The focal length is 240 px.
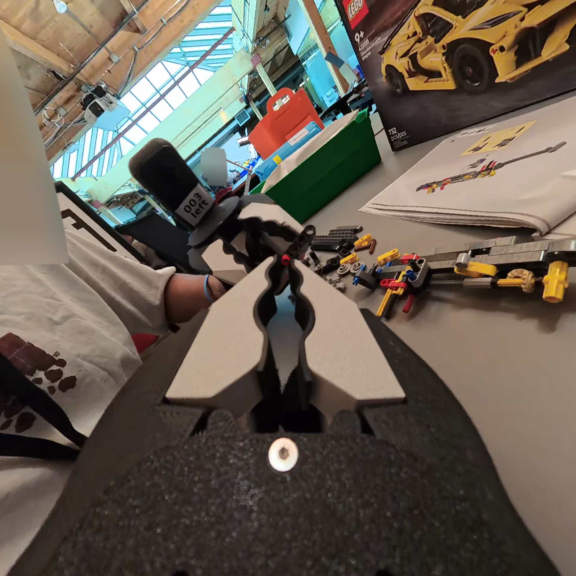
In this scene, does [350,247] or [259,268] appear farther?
[350,247]

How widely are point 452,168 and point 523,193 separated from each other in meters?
0.144

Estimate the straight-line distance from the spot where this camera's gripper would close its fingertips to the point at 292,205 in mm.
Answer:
395

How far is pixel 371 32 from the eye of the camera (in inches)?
15.36

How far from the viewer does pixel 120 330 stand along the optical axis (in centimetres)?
33.9

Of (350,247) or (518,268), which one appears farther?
(350,247)

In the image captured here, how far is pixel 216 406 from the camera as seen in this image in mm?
63

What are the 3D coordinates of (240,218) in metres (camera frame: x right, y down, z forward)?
(-0.044, -0.064, 0.223)

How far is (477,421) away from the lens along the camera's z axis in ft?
0.418

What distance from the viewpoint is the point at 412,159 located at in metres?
0.428

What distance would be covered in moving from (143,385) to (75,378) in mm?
253

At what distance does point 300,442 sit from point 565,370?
15.4 centimetres

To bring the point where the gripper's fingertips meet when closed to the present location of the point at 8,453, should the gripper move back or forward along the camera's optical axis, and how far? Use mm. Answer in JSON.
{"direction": "forward", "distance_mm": 37}

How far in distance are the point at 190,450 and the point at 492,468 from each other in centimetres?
6.3

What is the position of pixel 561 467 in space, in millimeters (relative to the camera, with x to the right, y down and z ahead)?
(114, 75, 101)

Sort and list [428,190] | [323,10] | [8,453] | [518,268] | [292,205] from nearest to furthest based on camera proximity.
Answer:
[518,268] < [8,453] < [428,190] < [292,205] < [323,10]

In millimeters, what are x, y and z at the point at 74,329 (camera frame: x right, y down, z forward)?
(-235, 46, 266)

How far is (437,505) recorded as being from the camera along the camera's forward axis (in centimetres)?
4.3

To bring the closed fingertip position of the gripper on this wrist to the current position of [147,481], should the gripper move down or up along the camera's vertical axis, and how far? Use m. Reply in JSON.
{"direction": "down", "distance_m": 0.052}

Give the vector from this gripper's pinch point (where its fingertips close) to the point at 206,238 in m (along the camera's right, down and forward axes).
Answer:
(-0.079, -0.034, 0.087)

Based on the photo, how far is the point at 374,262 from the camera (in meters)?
0.282

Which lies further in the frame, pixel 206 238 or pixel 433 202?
pixel 433 202

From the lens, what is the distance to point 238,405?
0.068 metres

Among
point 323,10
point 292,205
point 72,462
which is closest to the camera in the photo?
point 72,462

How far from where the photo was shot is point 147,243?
1248mm

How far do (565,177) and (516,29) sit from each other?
0.241 m

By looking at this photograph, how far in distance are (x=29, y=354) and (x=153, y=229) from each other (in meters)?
1.346
